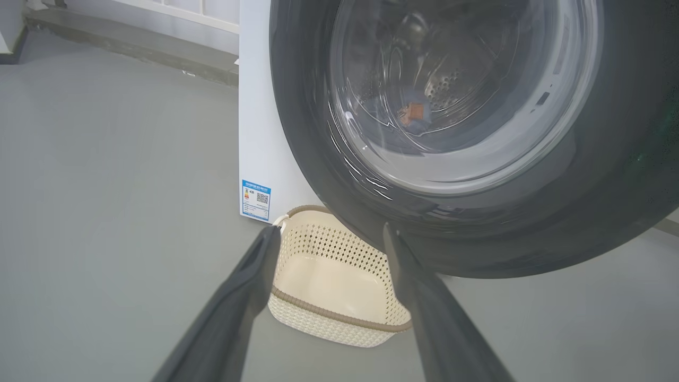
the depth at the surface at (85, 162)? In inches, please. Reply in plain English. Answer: The surface at (85, 162) has a depth from the camera of 24.7 inches.
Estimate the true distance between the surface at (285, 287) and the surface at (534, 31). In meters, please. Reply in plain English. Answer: The straight-line distance between the surface at (285, 287) and the surface at (534, 31) is 0.590 meters.
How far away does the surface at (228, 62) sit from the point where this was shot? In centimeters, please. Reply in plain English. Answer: The camera sees the surface at (228, 62) at a depth of 109.6 centimeters.
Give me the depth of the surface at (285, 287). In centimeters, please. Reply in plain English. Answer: The z-distance from the camera to the surface at (285, 287) is 52.2 centimeters.
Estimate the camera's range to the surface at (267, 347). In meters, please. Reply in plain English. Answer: The depth of the surface at (267, 347) is 0.431 meters.
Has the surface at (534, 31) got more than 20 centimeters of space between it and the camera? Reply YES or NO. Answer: YES
